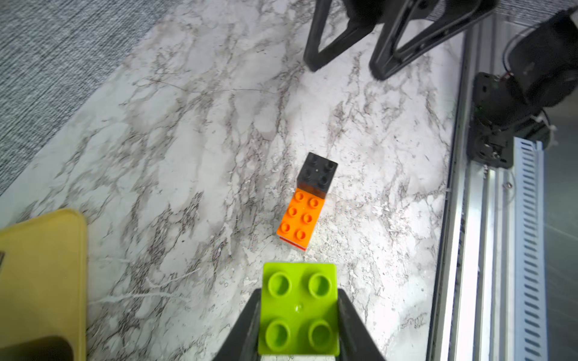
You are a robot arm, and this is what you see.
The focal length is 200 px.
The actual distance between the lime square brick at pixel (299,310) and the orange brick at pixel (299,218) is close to 12 cm.
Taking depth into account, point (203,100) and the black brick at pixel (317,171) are 32 cm apart.
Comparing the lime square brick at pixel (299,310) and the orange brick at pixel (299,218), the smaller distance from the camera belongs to the lime square brick.
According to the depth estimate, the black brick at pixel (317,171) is 19 cm from the camera.
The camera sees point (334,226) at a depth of 31 cm.
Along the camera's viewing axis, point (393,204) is 33 cm out.
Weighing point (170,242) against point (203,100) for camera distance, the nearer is point (170,242).
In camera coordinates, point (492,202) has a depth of 33 cm.
